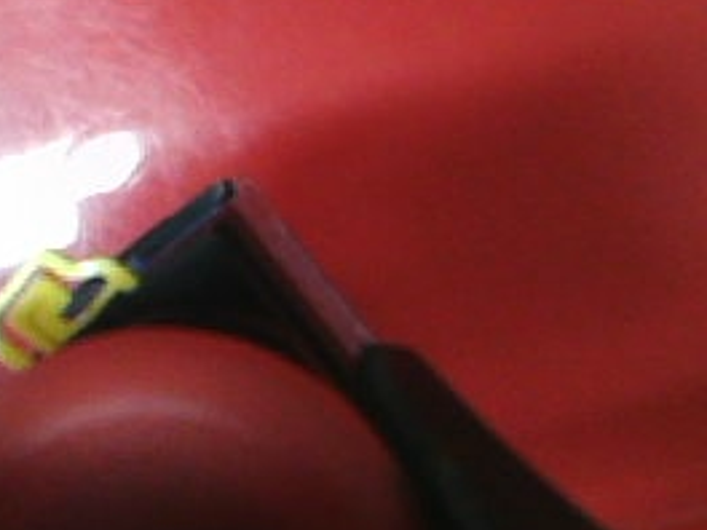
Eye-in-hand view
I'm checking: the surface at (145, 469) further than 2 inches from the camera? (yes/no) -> yes
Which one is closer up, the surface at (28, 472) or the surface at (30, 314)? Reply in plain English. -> It's the surface at (28, 472).
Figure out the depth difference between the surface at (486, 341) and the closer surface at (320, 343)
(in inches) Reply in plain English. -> I'd say 3.5 inches.
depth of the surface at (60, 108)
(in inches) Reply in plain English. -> It's 7.8 inches away.
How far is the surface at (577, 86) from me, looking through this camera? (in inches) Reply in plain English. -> It's roughly 8.1 inches from the lens.
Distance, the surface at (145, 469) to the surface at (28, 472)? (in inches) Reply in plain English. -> Somewhere around 0.3 inches.
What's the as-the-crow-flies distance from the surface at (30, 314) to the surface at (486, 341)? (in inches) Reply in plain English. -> My estimate is 3.8 inches.
